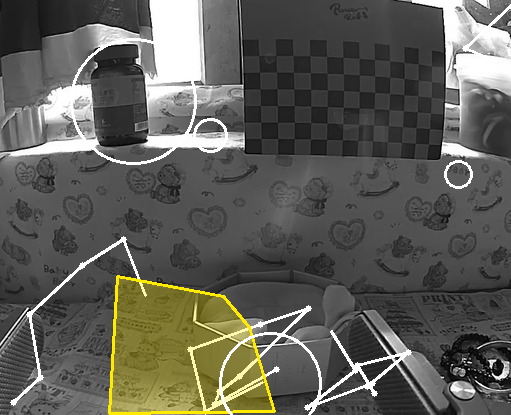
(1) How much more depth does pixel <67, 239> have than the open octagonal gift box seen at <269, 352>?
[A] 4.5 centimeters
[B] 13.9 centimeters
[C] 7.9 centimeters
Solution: [B]
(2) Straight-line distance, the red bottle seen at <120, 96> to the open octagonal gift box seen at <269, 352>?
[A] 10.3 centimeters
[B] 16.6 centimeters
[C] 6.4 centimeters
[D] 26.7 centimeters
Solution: [D]
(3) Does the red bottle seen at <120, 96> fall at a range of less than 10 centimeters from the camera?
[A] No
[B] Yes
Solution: [A]
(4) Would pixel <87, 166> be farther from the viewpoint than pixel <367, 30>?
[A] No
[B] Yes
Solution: [B]
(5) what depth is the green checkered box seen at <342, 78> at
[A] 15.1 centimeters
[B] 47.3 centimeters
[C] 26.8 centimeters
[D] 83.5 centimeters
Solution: [C]
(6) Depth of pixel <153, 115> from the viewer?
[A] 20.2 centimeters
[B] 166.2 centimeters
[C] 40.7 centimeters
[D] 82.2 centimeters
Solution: [C]
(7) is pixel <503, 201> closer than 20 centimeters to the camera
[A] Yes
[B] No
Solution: [B]
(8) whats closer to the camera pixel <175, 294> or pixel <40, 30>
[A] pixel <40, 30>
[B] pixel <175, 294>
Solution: [A]
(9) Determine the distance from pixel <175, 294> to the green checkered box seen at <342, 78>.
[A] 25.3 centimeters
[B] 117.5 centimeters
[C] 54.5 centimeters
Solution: [A]
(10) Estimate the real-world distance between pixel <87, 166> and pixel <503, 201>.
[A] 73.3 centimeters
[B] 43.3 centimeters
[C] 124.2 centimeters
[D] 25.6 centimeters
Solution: [B]
